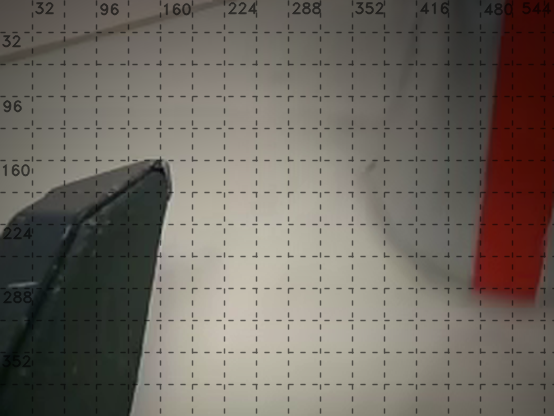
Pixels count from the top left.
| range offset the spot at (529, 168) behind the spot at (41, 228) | 3.1 cm |
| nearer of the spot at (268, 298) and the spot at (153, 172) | The spot at (153, 172) |
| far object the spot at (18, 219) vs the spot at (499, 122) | The spot at (499, 122) |
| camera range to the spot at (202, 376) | 12.1 cm |
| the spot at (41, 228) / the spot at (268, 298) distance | 5.6 cm |
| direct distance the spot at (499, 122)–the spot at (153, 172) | 4.4 cm |
